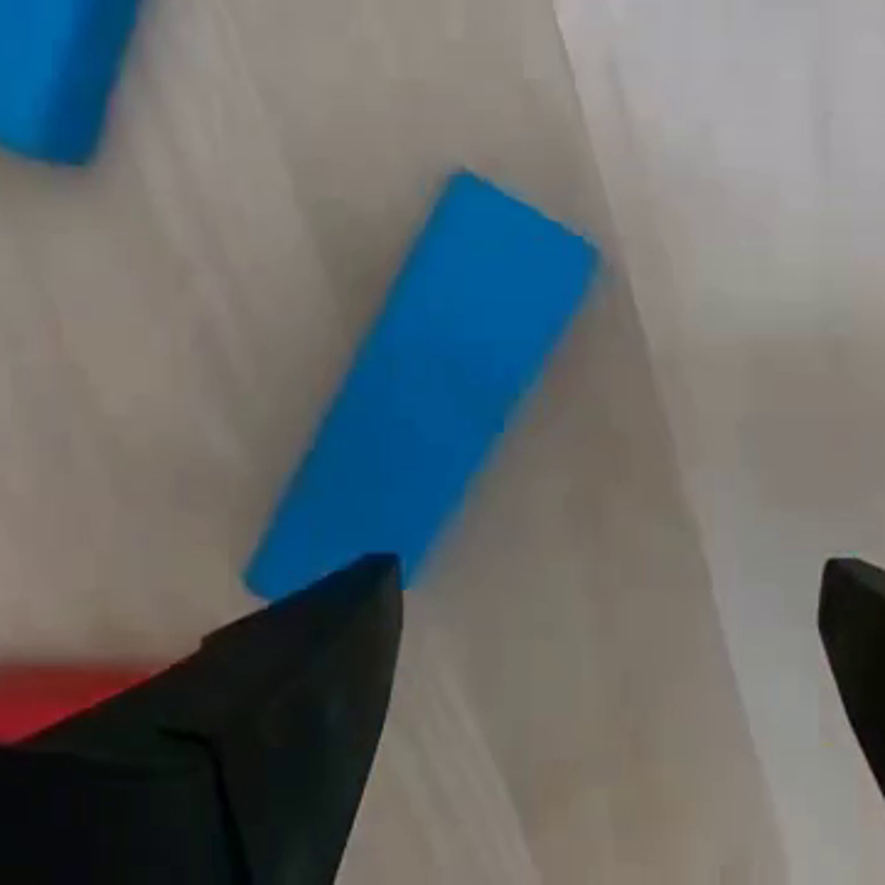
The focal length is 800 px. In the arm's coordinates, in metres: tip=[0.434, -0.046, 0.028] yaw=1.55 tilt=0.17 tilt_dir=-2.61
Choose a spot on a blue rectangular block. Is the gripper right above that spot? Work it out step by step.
Blue rectangular block: at (424, 379)
Going straight down, the gripper lands at: (624, 516)
Error right in the picture ~ -0.031 m
Error up in the picture ~ 0.025 m
Picture right, in the arm's axes = (cos(yaw), sin(yaw)) = (cos(1.55), sin(1.55)) = (0.021, 1.000)
Picture up, in the arm's axes = (-sin(yaw), cos(yaw)) = (-1.000, 0.021)
Move = error right * picture right + error up * picture up = -0.031 * (0.021, 1.000) + 0.025 * (-1.000, 0.021) = (-0.026, -0.030) m
Goal = tip + move = (0.434, -0.046) + (-0.026, -0.030) = (0.408, -0.076) m
Distance to move = sqrt((-0.026)**2 + (-0.030)**2) = 0.040 m
Lined up (within 0.02 m)? 0.040 >= 0.02, so no
